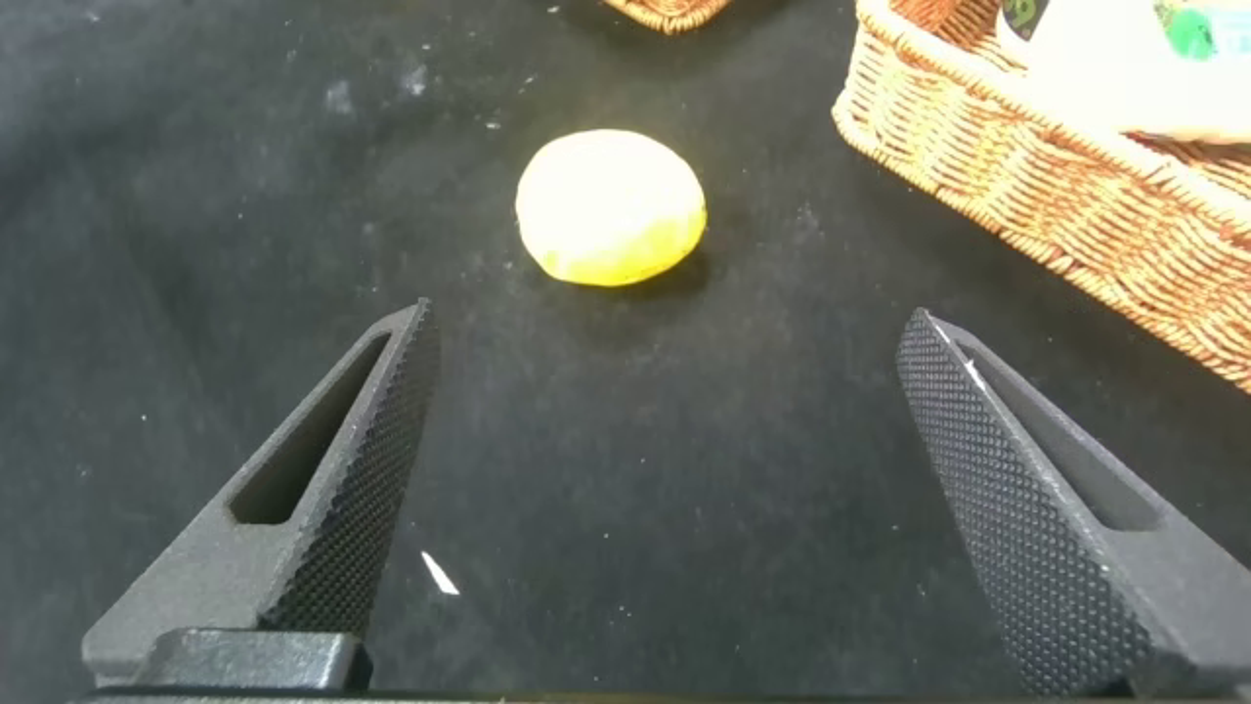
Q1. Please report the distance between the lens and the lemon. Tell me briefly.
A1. Close to 252 millimeters.

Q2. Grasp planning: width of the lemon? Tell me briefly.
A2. Somewhere near 81 millimeters.

